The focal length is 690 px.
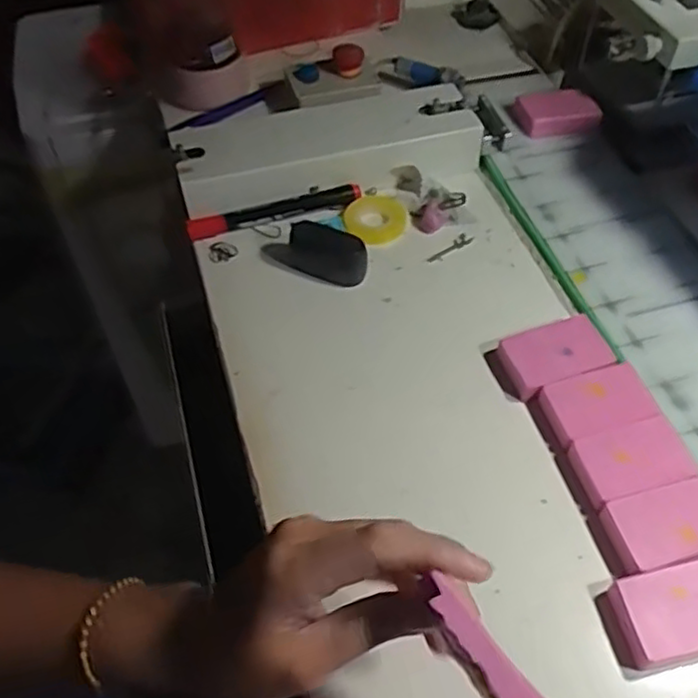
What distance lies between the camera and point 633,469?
1.350 feet

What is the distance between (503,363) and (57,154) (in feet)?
1.921

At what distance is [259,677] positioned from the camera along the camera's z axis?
0.283 meters

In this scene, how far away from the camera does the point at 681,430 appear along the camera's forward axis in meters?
0.436

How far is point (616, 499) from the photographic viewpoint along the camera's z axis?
1.326 feet

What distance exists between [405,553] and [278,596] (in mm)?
54

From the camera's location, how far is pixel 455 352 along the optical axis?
1.611ft

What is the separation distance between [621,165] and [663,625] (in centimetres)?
41.1

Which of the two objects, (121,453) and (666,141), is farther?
(121,453)

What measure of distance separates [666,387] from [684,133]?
30.4 centimetres

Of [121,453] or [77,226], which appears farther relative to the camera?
[121,453]

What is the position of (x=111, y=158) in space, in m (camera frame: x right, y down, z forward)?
(-0.272, -0.220, 0.819)

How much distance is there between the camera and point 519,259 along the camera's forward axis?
53.9 centimetres

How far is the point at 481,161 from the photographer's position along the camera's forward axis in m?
0.607

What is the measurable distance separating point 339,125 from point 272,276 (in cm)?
15.1

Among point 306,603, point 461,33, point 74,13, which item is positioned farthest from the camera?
point 74,13

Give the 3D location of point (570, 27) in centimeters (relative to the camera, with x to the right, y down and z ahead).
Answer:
(21.7, -31.4, 66.7)

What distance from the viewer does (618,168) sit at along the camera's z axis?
608 mm

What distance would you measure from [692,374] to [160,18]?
586 mm

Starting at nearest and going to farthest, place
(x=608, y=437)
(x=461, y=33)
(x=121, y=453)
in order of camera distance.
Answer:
(x=608, y=437), (x=461, y=33), (x=121, y=453)

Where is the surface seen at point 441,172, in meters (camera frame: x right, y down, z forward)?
(0.082, -0.155, 0.605)

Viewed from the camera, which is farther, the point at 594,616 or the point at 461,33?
the point at 461,33

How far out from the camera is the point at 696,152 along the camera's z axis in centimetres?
62.6
